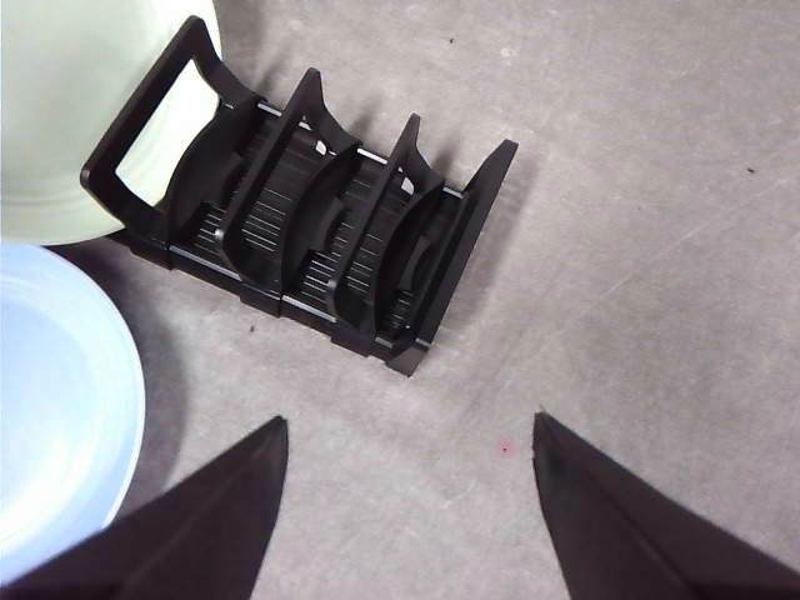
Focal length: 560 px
If the green plate located at (63, 113) were knocked straight sideways toward the farther of the photo's left and right edges, which edge would it head for, right or left? Format: JSON
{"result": "right"}
Want the green plate located at (63, 113) closer to the image centre? Push it from which side, right or left? Format: JSON
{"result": "left"}
